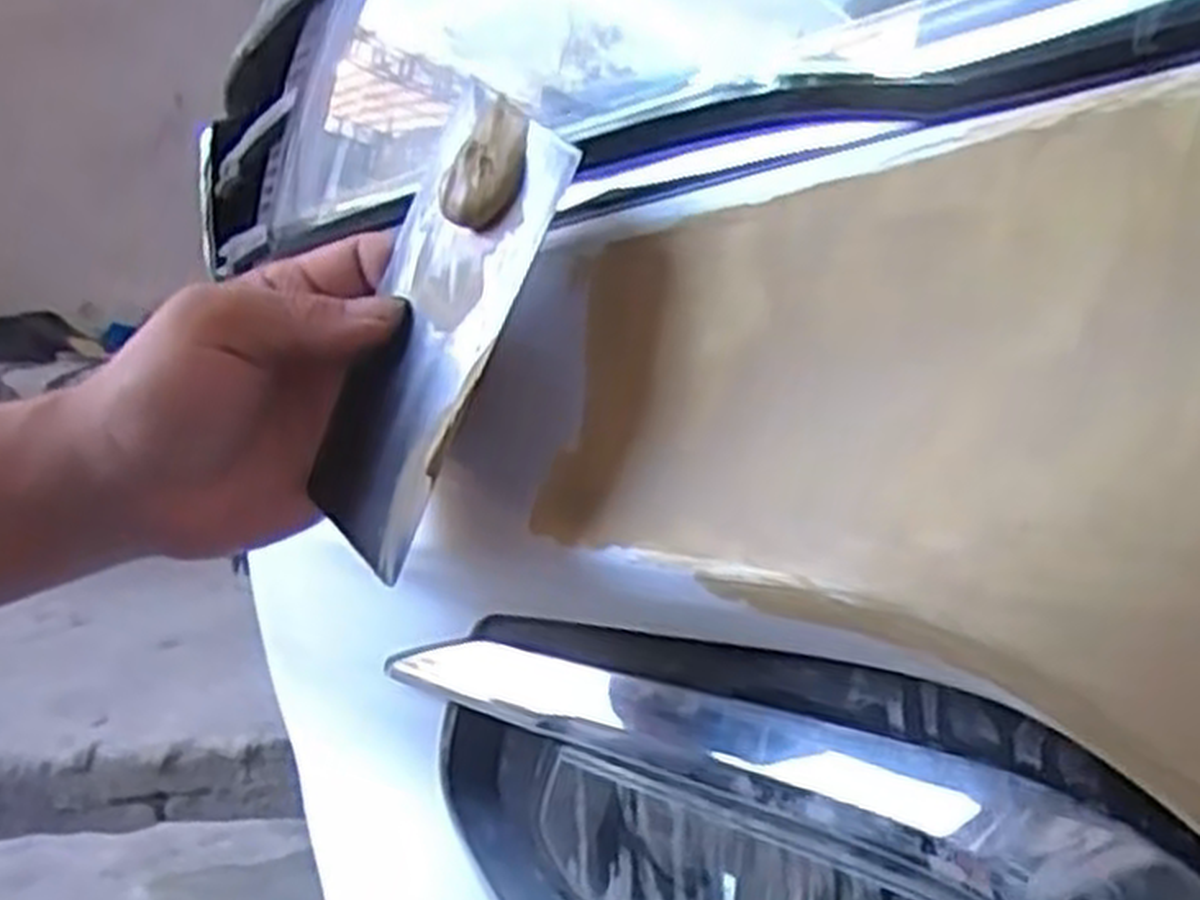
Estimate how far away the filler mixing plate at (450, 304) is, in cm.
34.3
